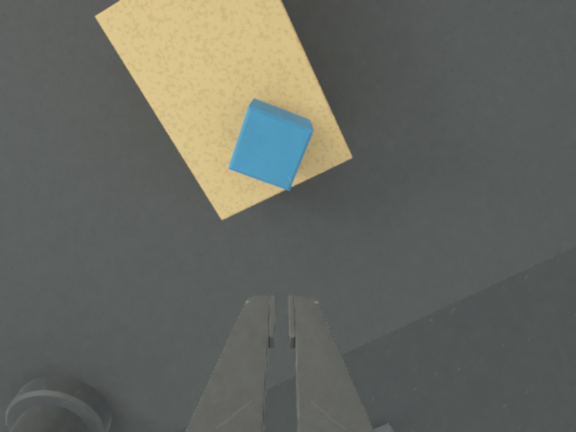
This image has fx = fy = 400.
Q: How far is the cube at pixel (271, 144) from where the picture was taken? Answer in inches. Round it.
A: 7 in
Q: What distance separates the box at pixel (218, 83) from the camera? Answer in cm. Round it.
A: 21 cm
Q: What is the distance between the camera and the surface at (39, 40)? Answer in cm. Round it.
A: 26 cm
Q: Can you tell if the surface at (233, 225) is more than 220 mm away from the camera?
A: yes
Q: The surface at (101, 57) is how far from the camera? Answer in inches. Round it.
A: 10 in
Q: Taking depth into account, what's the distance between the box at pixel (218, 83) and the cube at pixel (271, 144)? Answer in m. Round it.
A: 0.05 m
